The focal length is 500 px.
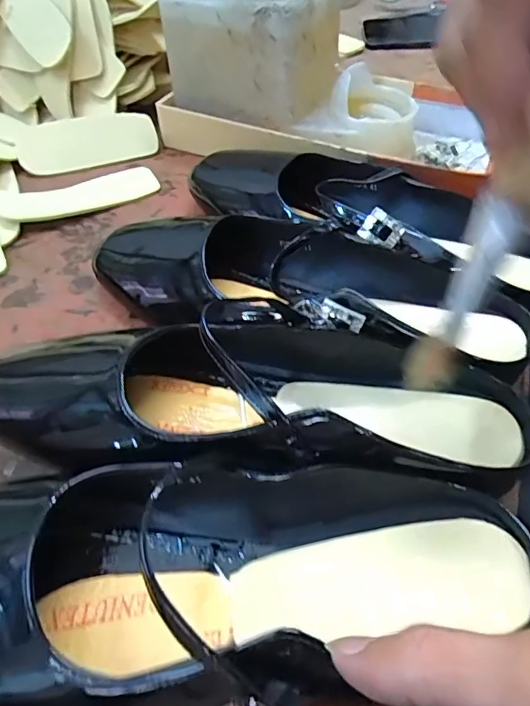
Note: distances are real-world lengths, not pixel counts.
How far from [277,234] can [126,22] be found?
0.267m

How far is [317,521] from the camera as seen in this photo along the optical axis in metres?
0.217

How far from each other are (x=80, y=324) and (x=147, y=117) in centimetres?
22.5

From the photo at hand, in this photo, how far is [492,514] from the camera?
8.14 inches

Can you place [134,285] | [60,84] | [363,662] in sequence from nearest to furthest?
[363,662], [134,285], [60,84]

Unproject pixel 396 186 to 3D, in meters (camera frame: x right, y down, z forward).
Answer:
(0.090, -0.114, 0.330)

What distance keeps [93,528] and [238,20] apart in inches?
13.39

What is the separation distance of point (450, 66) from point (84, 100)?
1.244 feet

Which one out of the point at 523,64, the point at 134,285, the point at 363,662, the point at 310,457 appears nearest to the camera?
the point at 523,64

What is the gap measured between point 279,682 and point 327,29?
1.399ft

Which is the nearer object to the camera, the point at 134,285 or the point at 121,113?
the point at 134,285

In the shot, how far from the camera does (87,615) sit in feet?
0.675

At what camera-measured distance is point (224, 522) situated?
0.725ft

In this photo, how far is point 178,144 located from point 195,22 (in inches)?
3.93

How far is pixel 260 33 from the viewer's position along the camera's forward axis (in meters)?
0.340

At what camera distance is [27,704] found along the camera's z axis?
179 mm

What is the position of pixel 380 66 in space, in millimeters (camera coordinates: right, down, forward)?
(134, -331, 552)

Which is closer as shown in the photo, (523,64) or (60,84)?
(523,64)

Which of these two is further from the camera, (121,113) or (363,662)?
(121,113)

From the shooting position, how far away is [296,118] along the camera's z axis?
15.37 inches

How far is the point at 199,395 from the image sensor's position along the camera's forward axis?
27.0 centimetres

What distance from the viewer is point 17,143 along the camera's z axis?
16.51 inches

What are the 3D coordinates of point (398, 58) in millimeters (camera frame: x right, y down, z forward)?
(156, -343, 556)
